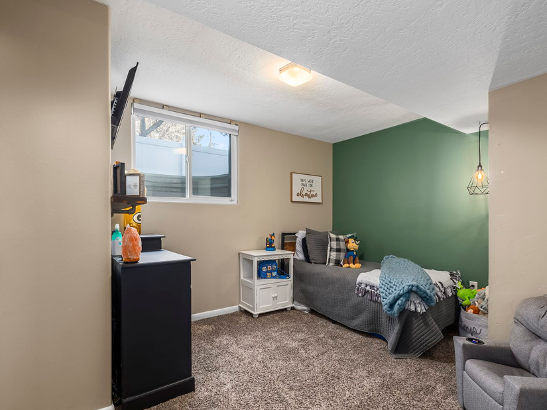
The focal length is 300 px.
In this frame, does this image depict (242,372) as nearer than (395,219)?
Yes

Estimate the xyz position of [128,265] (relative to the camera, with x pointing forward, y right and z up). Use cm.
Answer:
(180, -86, -37)

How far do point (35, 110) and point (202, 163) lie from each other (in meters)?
2.13

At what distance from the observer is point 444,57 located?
1.76 metres

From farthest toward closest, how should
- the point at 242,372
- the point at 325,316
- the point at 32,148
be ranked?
the point at 325,316
the point at 242,372
the point at 32,148

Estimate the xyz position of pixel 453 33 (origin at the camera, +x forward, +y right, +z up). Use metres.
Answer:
(1.54, 0.94, 0.89)

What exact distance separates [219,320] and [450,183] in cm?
314

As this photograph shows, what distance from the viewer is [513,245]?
6.23ft

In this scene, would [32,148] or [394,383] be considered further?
[394,383]

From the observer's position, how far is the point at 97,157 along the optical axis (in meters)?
1.76

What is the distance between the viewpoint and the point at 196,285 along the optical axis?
3.45 meters

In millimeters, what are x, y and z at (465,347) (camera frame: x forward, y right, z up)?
(1693, 1173, -871)

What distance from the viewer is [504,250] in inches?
76.5

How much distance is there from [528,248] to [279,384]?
1.92m

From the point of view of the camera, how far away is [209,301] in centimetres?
354

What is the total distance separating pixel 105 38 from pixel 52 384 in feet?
6.37

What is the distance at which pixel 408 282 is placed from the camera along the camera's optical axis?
2.46 metres

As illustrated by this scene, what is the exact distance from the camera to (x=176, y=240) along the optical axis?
11.1 feet

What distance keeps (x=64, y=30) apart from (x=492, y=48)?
235cm

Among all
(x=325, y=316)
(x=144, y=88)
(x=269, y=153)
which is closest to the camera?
(x=144, y=88)

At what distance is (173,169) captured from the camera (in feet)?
11.5

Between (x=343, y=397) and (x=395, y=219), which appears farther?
(x=395, y=219)

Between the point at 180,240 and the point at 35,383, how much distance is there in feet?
6.39
